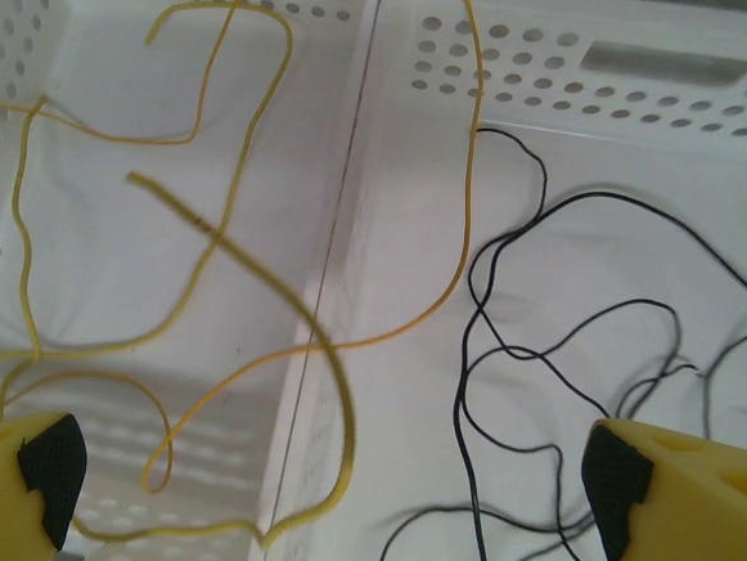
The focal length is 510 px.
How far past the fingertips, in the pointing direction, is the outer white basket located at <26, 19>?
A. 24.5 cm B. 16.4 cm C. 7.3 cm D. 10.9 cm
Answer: A
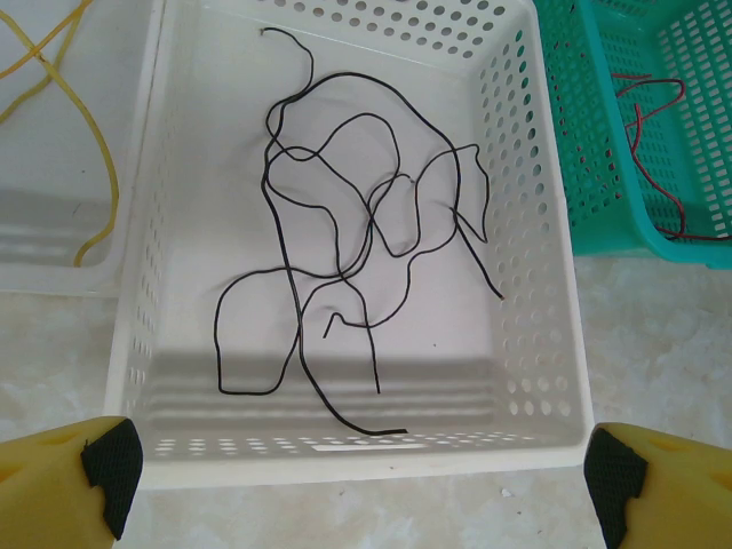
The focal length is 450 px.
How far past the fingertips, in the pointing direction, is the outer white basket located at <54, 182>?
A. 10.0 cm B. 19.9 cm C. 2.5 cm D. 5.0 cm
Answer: B
